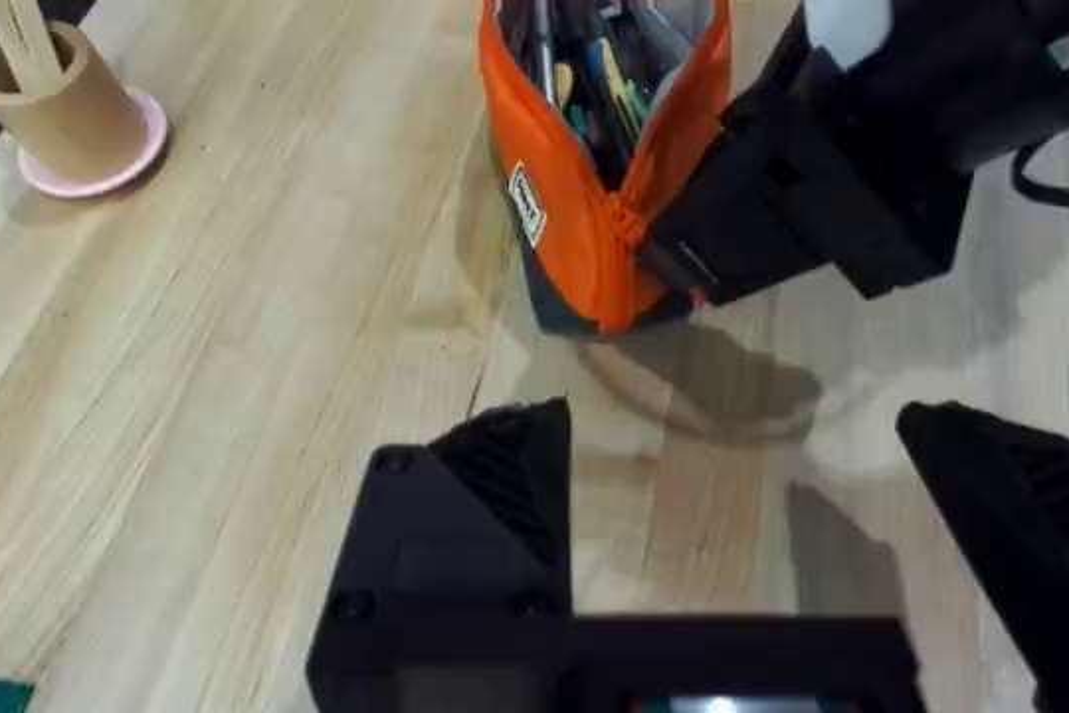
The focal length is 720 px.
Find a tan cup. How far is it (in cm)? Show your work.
Pixel: (64, 100)
Opposite edges: (19, 142), (101, 59)
Span in the image = √((101 - 19)² + (142 - 59)²) = 117 px
Real span ≈ 5.8 cm
Distance from the camera = focal length × real span / span in the image = 720 × 5.8 / 117 = 35.7 cm
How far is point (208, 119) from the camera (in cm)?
42.1
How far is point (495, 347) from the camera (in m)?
0.35
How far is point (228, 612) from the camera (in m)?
0.30
